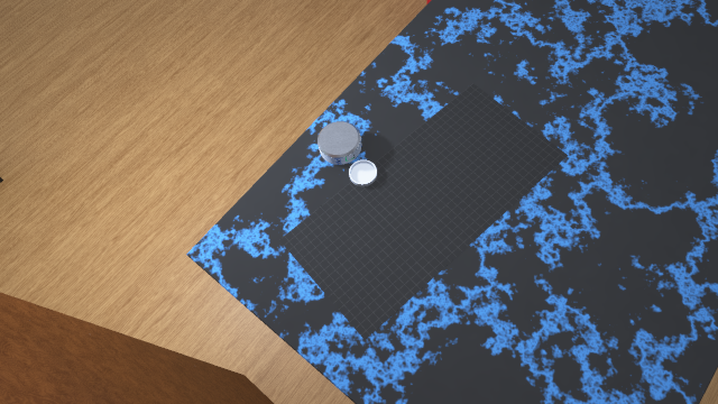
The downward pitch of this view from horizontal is 64 degrees.
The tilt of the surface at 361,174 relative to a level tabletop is 1 degree.
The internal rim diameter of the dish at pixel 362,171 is 49 millimetres.
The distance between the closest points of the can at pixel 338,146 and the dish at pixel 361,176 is 9 millimetres.
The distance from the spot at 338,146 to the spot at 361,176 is 74 millimetres.
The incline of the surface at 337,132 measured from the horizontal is 0 degrees.
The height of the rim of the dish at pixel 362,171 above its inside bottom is 8 millimetres.
